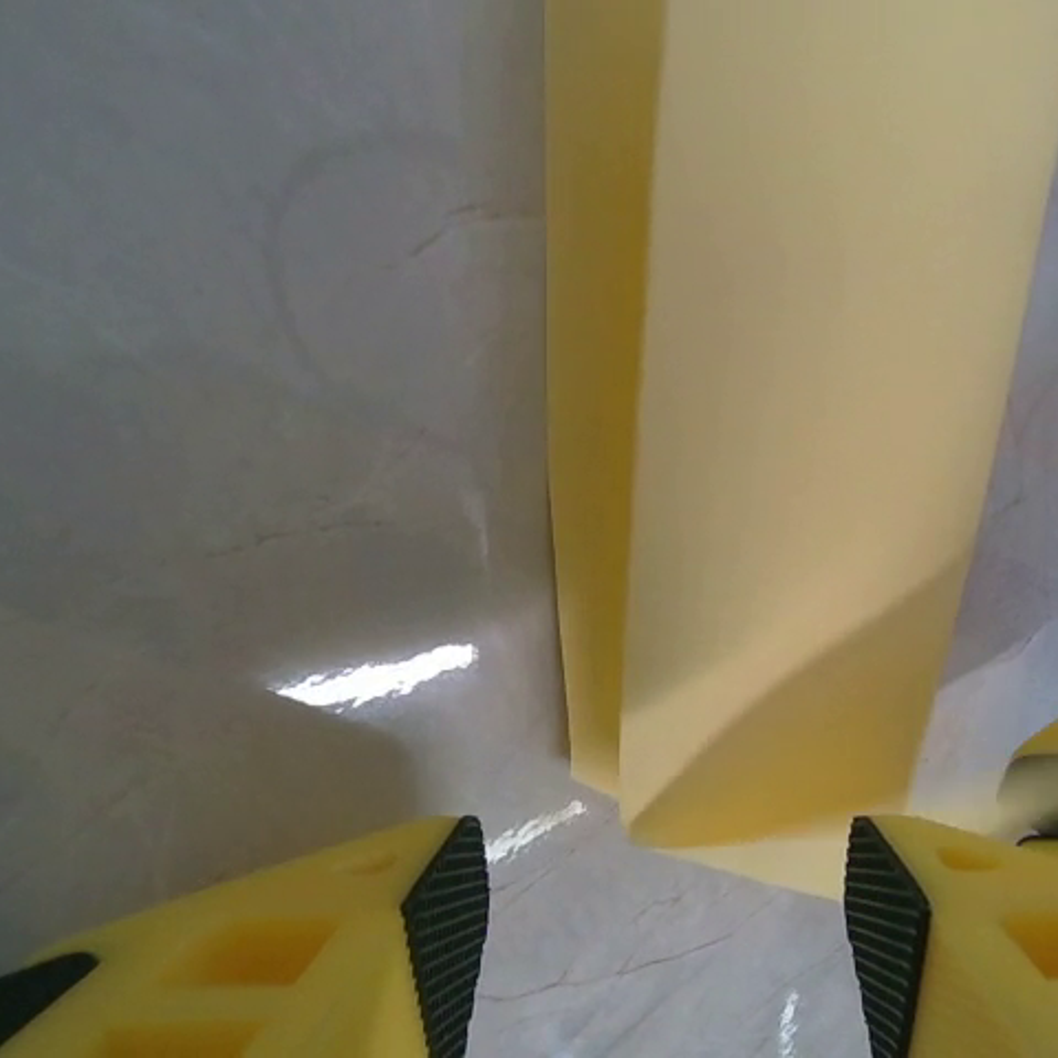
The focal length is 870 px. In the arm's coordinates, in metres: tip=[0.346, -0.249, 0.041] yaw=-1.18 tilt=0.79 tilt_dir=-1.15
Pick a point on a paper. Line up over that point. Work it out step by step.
Paper: pixel (816, 419)
Spot straight below the gripper: (541, 767)
Gap right in the picture: about 0.044 m
Gap up in the picture: about 0.036 m
Picture right, in the arm's axes = (cos(yaw), sin(yaw)) = (cos(-1.18), sin(-1.18)) = (0.381, -0.925)
Picture up, in the arm's axes = (-sin(yaw), cos(yaw)) = (0.925, 0.381)
Move = gap right * picture right + gap up * picture up = 0.044 * (0.381, -0.925) + 0.036 * (0.925, 0.381) = (0.050, -0.027) m
Target = tip + move = (0.346, -0.249) + (0.050, -0.027) = (0.396, -0.276) m
Distance to move = sqrt(0.050^2 + (-0.027)^2) = 0.057 m
Lined up already (within 0.02 m)? 0.057 >= 0.02, so no
